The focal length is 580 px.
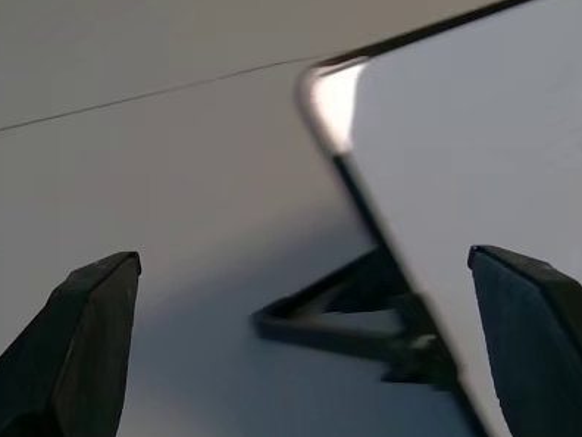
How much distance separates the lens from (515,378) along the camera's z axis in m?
0.101

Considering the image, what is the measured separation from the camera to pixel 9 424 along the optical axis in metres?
0.070

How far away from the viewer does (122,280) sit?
0.107 meters

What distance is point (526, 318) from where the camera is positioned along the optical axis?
9.8 cm

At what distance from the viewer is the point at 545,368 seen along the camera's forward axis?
91 mm

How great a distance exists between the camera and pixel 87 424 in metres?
0.085

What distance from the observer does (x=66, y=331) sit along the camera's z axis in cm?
8.5

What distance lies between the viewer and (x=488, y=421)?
0.180 m

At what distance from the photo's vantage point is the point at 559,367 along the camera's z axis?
0.087 meters
